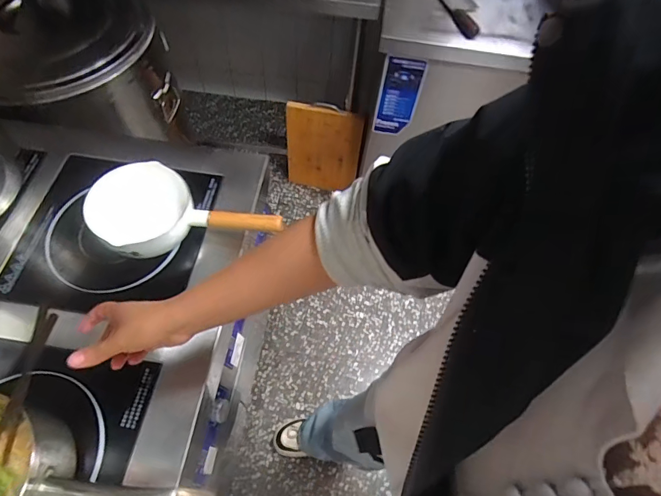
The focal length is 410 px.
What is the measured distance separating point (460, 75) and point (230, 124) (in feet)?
3.487

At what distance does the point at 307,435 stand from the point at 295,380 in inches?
9.35

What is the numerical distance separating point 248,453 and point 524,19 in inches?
59.92

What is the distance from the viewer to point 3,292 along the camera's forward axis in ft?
2.158

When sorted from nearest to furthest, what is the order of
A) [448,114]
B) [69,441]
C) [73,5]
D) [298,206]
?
1. [69,441]
2. [73,5]
3. [448,114]
4. [298,206]

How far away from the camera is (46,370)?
60.6 centimetres

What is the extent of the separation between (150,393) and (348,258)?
0.411 m

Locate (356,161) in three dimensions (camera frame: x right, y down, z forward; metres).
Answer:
(0.103, -0.336, 1.606)

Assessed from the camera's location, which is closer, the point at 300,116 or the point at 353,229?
the point at 353,229

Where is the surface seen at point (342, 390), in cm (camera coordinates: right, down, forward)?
(3.9, 46.7, 134.7)

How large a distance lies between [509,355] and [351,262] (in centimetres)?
17.4

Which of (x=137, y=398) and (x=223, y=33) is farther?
(x=223, y=33)

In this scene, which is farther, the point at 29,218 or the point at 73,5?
the point at 73,5

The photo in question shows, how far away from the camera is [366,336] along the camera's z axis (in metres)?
1.437

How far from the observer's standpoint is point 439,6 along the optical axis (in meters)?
1.127

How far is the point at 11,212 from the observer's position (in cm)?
79.8

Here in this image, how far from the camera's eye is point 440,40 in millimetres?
992

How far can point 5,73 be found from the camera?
962mm

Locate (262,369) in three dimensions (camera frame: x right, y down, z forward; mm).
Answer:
(-227, 406, 1377)

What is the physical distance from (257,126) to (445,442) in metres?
1.812

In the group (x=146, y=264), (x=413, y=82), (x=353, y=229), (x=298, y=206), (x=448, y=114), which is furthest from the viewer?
(x=298, y=206)

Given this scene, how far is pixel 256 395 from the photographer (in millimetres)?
1332

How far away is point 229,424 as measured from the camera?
127.7cm
